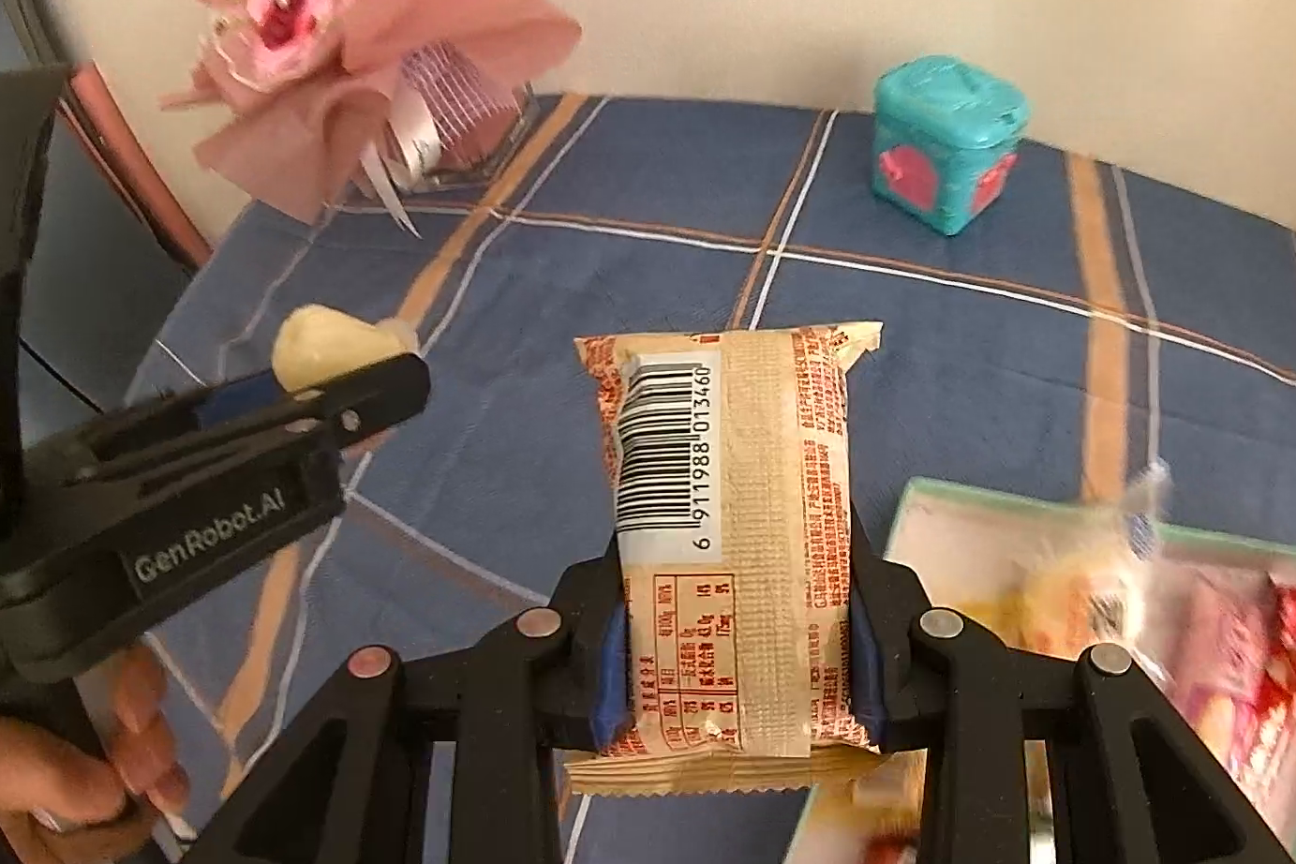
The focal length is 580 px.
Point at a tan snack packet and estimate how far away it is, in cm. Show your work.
Position in the image: (732, 528)
Edges: (622, 546), (848, 542)
Size in the image = sqrt((848 - 622)^2 + (546 - 542)^2) = 226 px
Real size ≈ 3.7 cm
Depth = focal length * real size / size in the image = 580 * 3.7 / 226 = 9.5 cm
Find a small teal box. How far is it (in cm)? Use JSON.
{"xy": [952, 143], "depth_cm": 28.3}
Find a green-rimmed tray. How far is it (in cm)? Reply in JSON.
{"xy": [1004, 504], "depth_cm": 22.2}
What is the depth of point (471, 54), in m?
0.276
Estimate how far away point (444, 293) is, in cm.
36.0
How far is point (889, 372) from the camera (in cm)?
29.0
